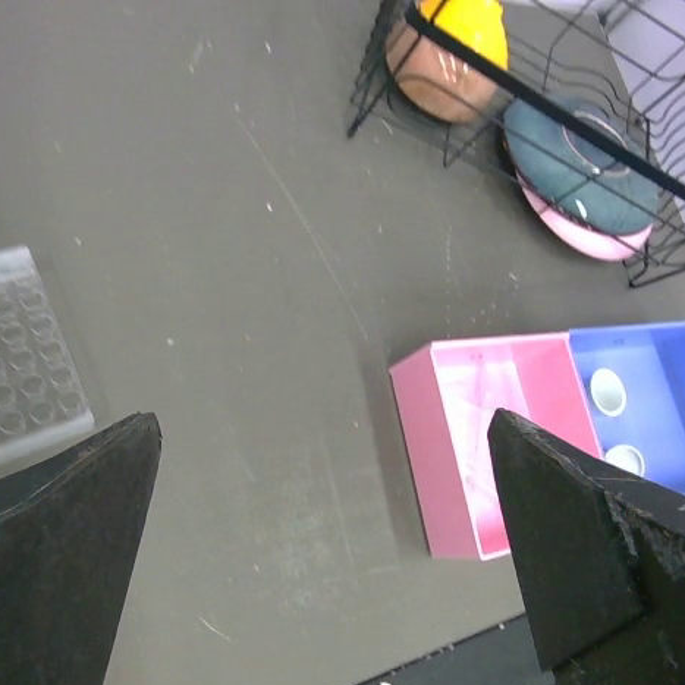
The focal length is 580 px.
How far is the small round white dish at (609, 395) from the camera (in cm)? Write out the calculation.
Actual size ≈ 4.7 cm
Edge pixels: (607, 368), (607, 415)
Apparent size = 415 - 368 = 47 px
Depth = focal length * actual size / apparent size = 580 * 4.7 / 47 = 58.0 cm
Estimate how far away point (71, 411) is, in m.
0.380
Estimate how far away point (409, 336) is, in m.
0.541
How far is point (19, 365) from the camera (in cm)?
38.0
